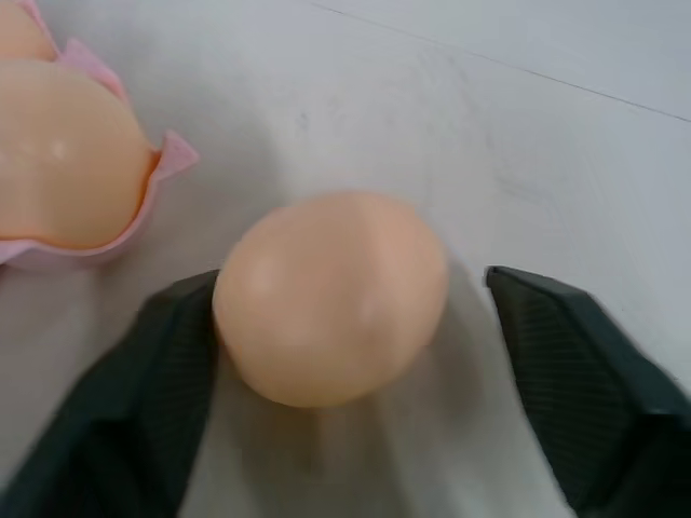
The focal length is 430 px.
Straight-line distance, pixel (465, 304) to the egg located at (330, 298): 46mm.
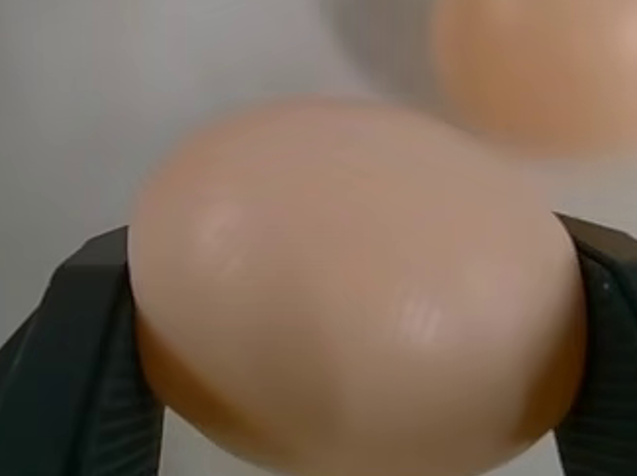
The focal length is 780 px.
Straight-line distance, the loose eggs located at (355, 288) to pixel (200, 300): 14mm.
